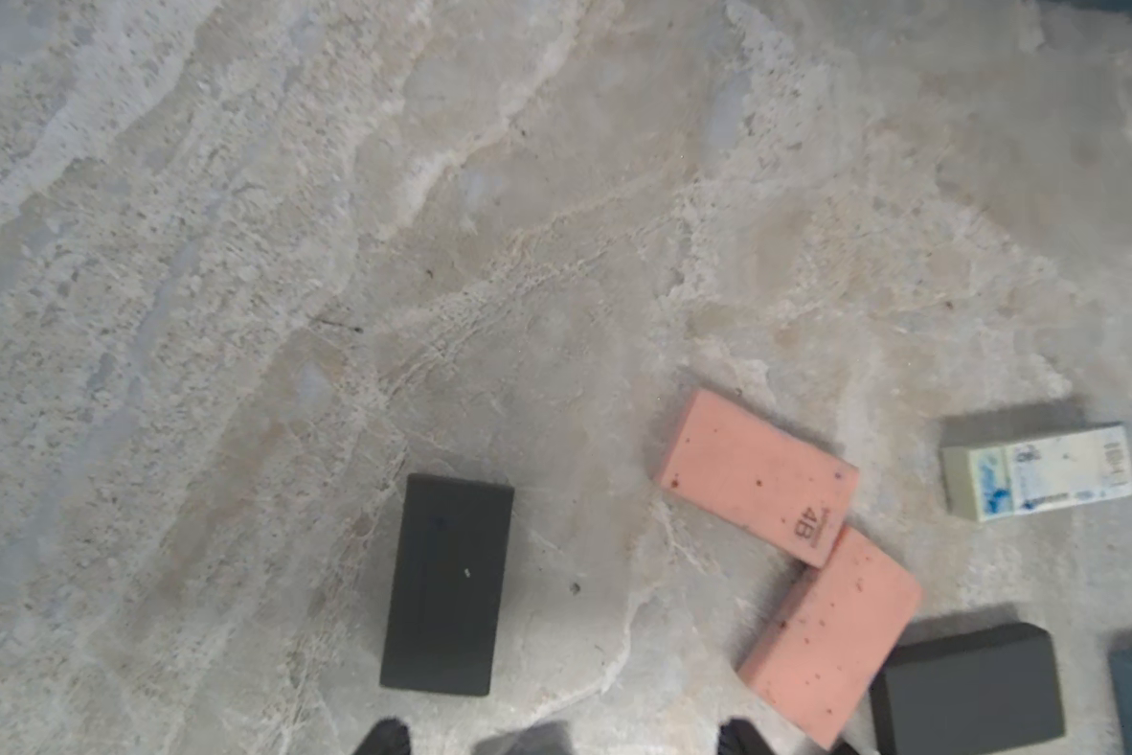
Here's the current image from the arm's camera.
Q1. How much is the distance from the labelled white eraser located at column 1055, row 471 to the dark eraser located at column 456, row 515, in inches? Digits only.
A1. 6

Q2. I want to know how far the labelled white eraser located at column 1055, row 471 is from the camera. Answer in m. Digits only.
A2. 0.16

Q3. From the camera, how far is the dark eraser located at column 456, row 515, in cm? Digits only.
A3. 15

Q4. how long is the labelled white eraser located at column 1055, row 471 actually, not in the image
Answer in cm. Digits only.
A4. 4

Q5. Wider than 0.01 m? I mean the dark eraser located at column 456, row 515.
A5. yes

